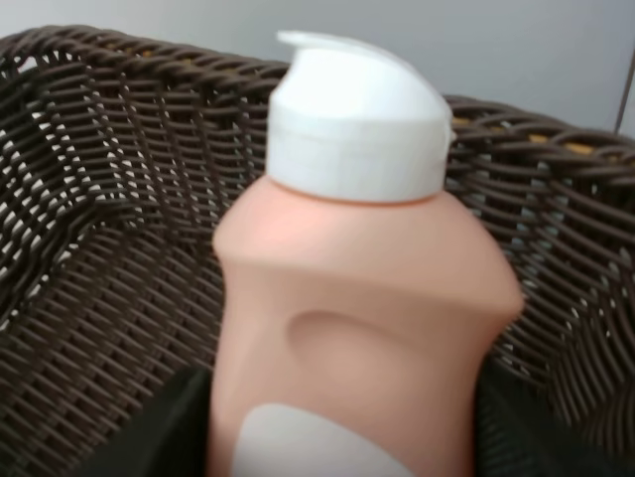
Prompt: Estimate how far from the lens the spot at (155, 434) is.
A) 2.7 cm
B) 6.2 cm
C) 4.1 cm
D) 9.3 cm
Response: D)

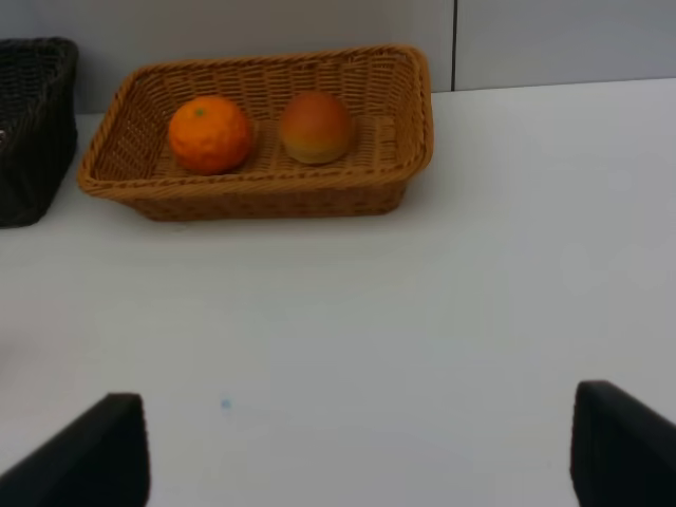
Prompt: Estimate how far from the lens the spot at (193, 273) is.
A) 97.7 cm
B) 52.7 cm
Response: B)

